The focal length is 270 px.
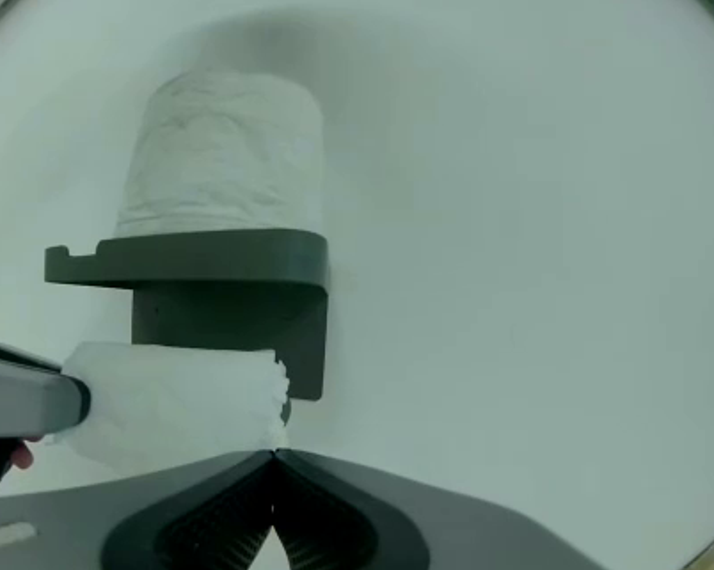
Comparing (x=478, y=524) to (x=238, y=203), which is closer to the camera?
(x=478, y=524)

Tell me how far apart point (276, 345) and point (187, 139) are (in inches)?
5.43

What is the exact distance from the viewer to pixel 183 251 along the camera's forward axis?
0.09 meters

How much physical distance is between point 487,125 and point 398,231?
12.4 cm

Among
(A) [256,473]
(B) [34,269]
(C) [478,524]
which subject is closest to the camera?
(C) [478,524]

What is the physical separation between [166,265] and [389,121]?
19.3 cm

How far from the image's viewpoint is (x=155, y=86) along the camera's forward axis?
195mm

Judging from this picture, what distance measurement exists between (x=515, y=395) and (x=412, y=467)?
92 mm

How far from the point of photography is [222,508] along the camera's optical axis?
0.06 metres

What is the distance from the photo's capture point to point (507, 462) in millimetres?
183

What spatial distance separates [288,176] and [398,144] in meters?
0.11

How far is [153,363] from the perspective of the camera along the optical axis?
0.288 ft

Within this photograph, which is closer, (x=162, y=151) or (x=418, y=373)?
(x=162, y=151)

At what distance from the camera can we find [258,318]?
179 mm

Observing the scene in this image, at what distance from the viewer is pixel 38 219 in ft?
0.55

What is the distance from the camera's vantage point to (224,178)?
107mm

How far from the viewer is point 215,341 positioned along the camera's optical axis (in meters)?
0.17

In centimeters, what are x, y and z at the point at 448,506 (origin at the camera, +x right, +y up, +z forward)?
(3.0, -6.0, 6.2)

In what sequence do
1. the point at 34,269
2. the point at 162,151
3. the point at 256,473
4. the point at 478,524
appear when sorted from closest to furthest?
the point at 478,524
the point at 256,473
the point at 162,151
the point at 34,269

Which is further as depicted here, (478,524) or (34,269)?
(34,269)

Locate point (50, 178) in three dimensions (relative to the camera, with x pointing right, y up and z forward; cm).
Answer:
(-33.8, 14.5, 17.5)

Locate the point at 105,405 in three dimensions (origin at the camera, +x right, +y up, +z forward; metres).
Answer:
(-0.109, -0.053, 0.077)

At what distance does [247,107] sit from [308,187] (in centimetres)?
5.0
